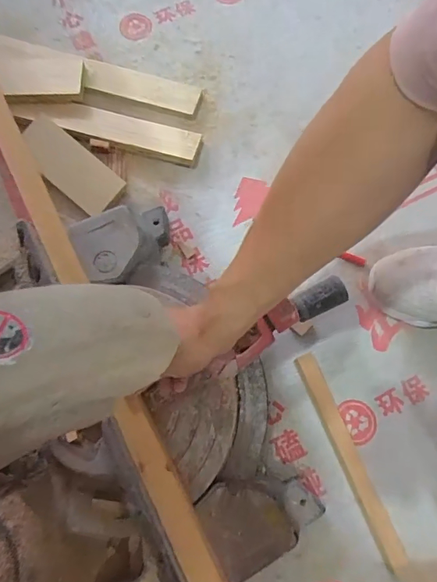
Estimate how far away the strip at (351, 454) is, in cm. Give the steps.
Edges: (302, 354), (401, 571)
Actual span ≈ 29.2 cm
Apparent span = √((401 − 302)² + (571 − 354)²) = 239 px
Focal length ≈ 440 px
Distance = focal length × actual span ÷ apparent span = 440 × 29.2 ÷ 239 = 53.8 cm
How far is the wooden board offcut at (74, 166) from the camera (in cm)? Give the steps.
Edges: (26, 129), (112, 202)
Actual span ≈ 15.9 cm
Apparent span = √((112 − 26)² + (202 − 129)²) = 113 px
Distance = focal length × actual span ÷ apparent span = 440 × 15.9 ÷ 113 = 61.9 cm
